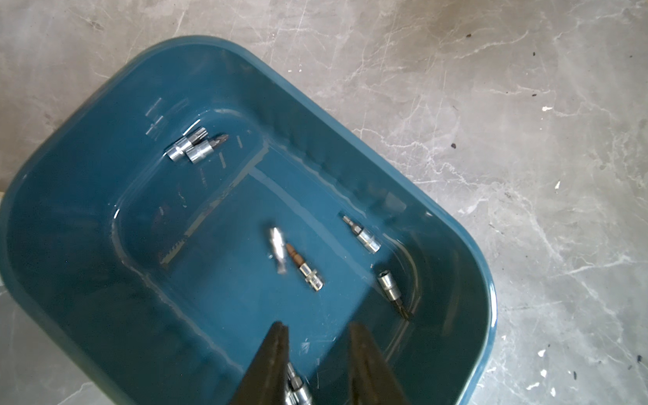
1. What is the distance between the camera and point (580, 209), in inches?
Somewhere near 9.2 in.
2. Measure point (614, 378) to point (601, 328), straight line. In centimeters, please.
I'd say 3.4 cm.
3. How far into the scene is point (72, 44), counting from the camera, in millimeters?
Approximately 203 mm.
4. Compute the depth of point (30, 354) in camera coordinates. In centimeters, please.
The camera is 17.1 cm from point (30, 354).
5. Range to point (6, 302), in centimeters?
Depth: 17.3 cm.
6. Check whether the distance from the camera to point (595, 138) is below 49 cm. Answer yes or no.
Yes
